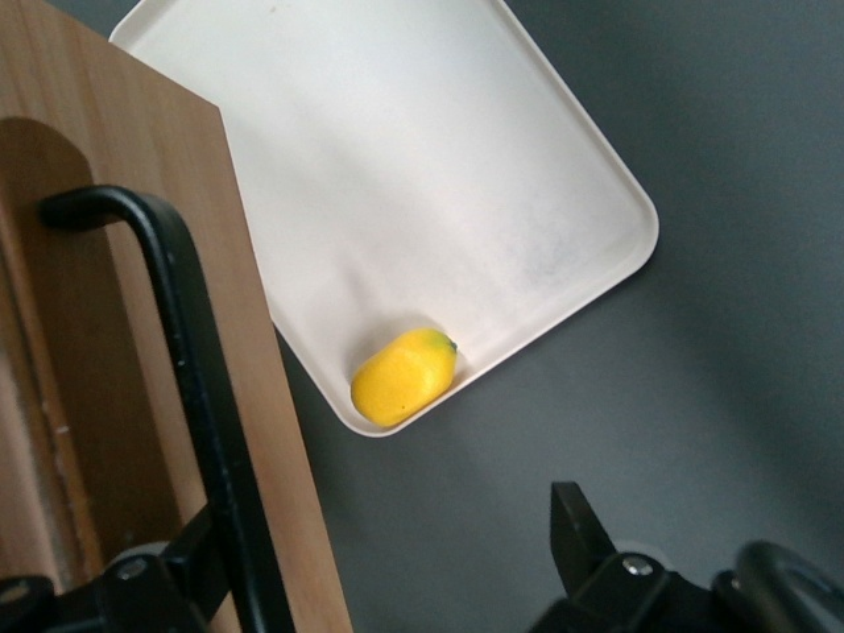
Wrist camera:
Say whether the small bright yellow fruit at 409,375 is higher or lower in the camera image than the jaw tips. higher
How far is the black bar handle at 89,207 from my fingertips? 11.3 cm
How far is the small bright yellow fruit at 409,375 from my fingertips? 18.1 cm
